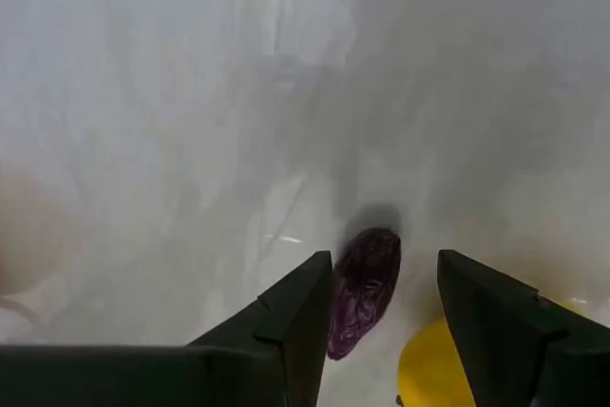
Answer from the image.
* **the purple eggplant at <369, 261> lateral displacement:** Left 4 mm
* **the purple eggplant at <369, 261> distance from viewpoint:** 114 mm
